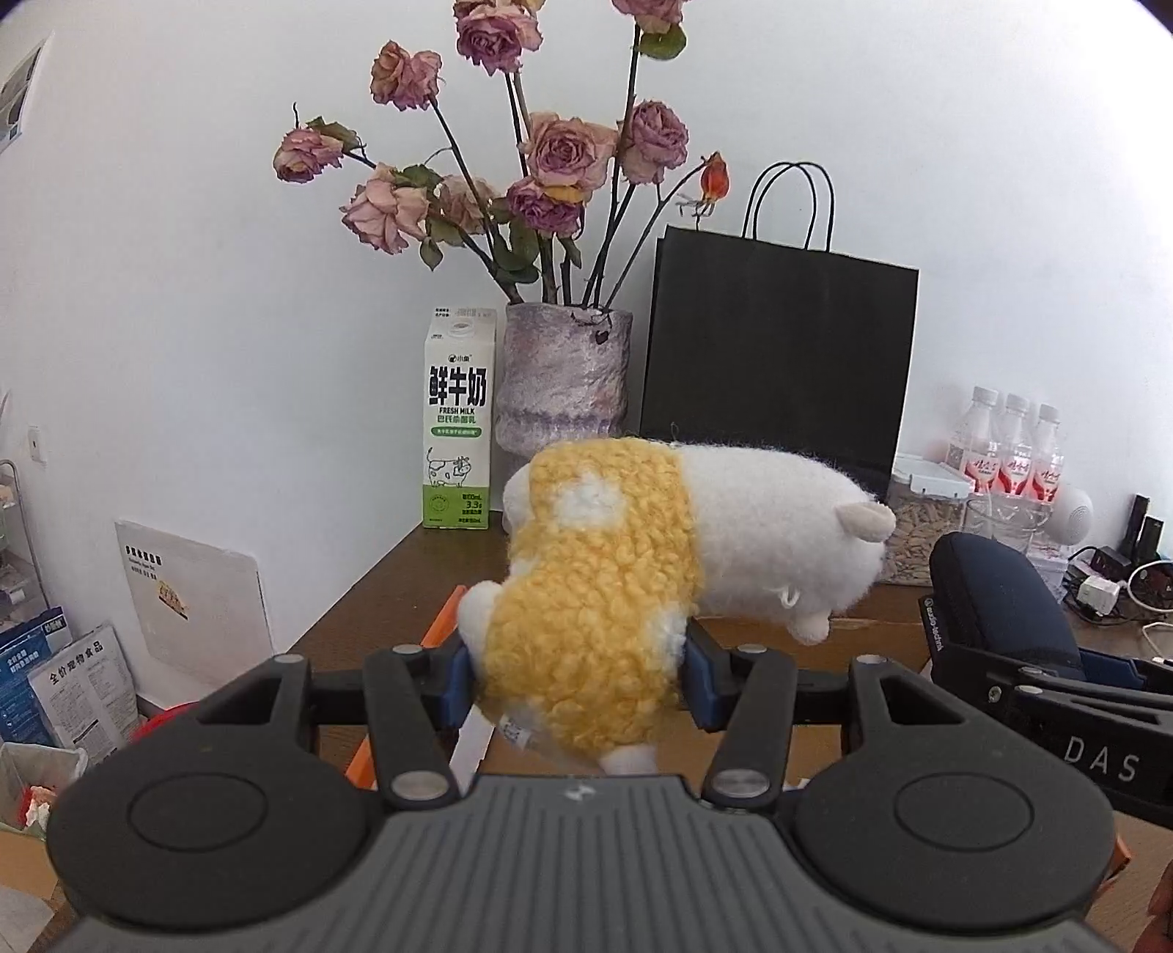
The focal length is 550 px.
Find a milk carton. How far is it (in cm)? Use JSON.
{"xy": [460, 426], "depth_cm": 55.4}
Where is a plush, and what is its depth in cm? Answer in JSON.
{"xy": [624, 580], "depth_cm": 12.3}
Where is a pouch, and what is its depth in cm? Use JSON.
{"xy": [998, 602], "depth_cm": 15.1}
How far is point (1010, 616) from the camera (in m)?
0.145
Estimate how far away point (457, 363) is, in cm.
53.5
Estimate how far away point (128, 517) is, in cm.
80.4
